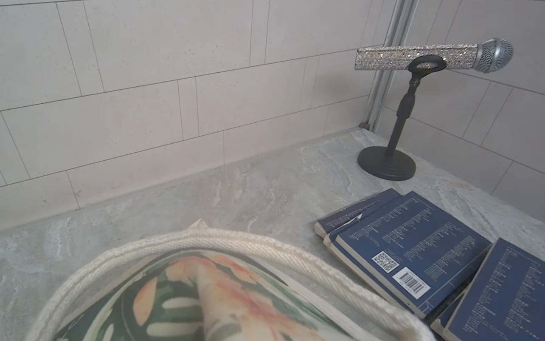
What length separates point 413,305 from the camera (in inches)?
15.57

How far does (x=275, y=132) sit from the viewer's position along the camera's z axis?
713mm

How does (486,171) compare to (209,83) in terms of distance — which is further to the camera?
(486,171)

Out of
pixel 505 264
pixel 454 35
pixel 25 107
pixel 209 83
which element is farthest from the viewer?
pixel 454 35

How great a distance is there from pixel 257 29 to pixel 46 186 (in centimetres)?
48.9

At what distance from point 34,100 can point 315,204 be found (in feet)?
1.683

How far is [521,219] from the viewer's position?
594 millimetres

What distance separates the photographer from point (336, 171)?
0.661 meters

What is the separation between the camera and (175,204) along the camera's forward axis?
20.51 inches

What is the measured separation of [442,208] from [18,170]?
76.8cm

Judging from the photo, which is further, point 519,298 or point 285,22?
point 285,22

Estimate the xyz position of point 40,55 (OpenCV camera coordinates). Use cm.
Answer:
(-34.8, -16.2, 36.7)

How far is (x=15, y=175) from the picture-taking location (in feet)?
1.353

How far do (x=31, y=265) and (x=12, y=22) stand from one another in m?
0.339

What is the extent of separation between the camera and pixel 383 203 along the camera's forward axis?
21.74 inches

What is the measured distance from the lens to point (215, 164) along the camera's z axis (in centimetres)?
65.1

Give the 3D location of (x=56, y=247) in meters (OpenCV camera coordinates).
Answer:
(-0.360, 0.121, 0.412)
